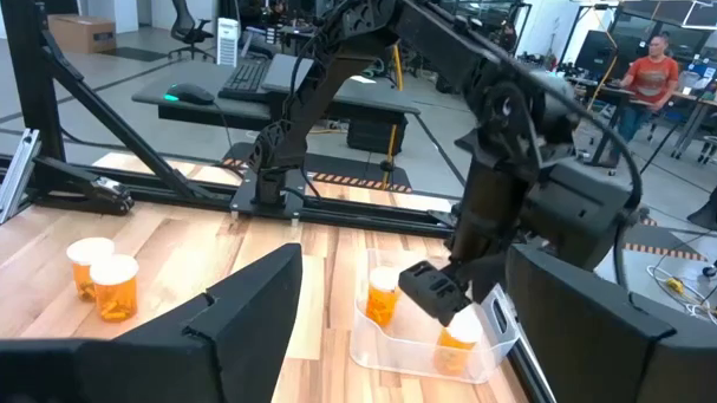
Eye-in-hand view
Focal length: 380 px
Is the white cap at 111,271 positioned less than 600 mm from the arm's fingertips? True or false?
True

